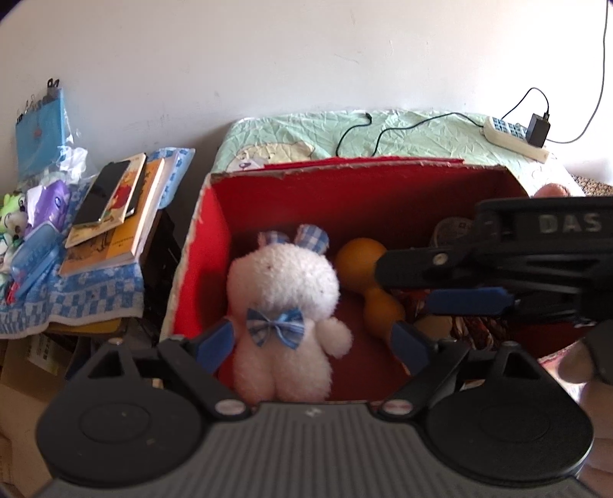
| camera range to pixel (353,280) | 26.0 centimeters |
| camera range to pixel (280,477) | 3.9 centimeters |
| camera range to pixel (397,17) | 40.3 centimeters |
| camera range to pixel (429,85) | 52.6 centimeters |
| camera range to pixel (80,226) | 35.7 centimeters |
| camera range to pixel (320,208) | 26.2 centimeters |
